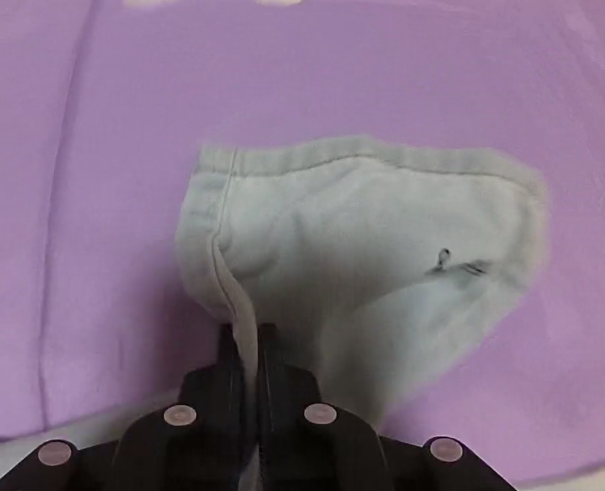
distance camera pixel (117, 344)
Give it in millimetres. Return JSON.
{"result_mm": 122}
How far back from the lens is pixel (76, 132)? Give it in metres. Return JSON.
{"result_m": 0.150}
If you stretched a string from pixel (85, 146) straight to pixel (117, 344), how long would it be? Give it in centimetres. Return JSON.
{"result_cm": 8.4}
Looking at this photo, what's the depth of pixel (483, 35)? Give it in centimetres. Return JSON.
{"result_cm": 21.3}
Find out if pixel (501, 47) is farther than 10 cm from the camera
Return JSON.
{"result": true}
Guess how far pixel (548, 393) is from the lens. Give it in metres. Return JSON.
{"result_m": 0.137}
